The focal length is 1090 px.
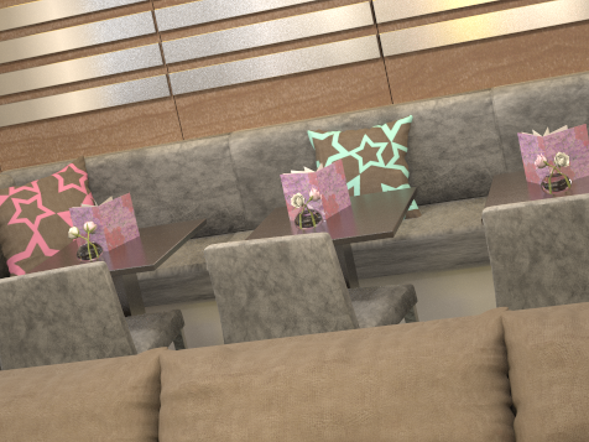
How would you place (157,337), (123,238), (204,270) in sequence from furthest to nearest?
(204,270) → (123,238) → (157,337)

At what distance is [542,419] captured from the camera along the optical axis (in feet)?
7.25

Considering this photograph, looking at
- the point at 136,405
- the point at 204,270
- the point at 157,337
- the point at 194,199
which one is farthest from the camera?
the point at 194,199

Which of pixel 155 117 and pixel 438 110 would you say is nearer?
pixel 438 110

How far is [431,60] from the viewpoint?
4.23m

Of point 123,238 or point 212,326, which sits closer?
point 123,238

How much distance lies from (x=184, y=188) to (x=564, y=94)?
1546mm

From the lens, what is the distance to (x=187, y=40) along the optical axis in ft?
14.6

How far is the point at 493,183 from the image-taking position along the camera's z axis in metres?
3.51

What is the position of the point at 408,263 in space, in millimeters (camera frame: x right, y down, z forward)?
(402, 144, 3887)

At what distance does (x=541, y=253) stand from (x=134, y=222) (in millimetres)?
1576

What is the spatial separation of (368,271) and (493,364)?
1645 mm

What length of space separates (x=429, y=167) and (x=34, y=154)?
176 cm

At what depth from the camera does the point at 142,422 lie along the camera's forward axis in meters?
2.53

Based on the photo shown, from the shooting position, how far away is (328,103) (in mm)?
4387

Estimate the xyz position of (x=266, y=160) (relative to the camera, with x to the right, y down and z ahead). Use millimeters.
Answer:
(-110, -240, 4328)

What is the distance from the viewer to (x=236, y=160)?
14.3 feet

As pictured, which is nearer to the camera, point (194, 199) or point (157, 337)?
point (157, 337)

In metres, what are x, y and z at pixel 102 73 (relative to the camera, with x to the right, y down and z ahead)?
(-0.81, -0.62, 4.57)

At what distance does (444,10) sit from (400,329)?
77.2 inches

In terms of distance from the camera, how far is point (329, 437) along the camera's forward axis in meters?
2.32

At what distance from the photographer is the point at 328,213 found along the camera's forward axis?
355cm

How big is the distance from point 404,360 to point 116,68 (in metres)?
2.59
